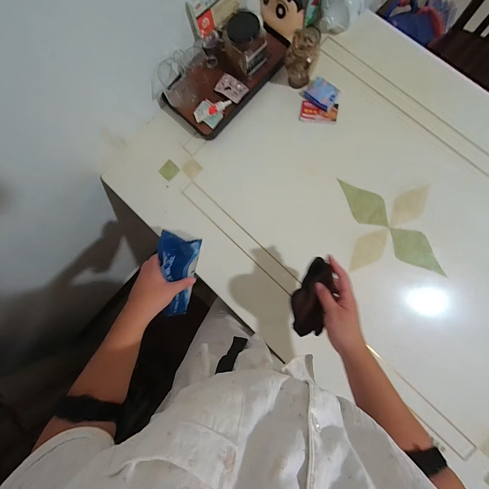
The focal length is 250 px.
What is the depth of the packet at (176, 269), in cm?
48.3
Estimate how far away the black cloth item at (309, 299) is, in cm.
45.9
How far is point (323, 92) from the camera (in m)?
0.61
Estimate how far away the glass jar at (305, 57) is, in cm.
57.7
